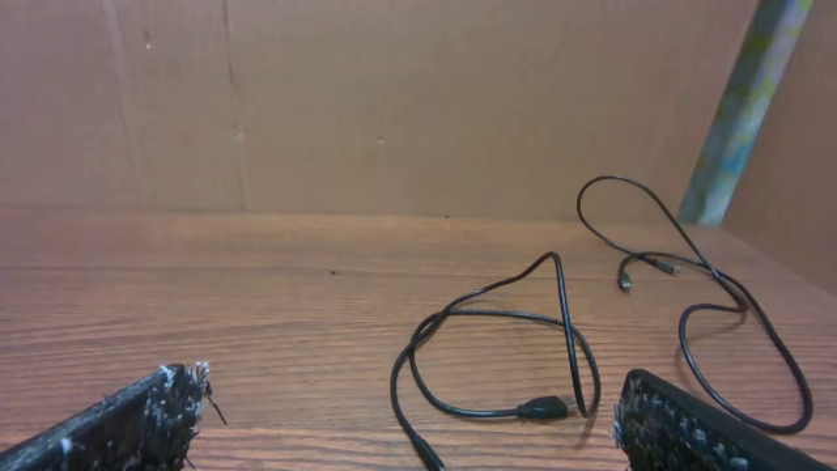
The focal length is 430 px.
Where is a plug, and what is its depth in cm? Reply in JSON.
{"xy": [544, 407], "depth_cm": 31.0}
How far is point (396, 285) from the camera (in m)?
0.46
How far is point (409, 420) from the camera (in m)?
0.30
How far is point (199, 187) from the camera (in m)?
0.60
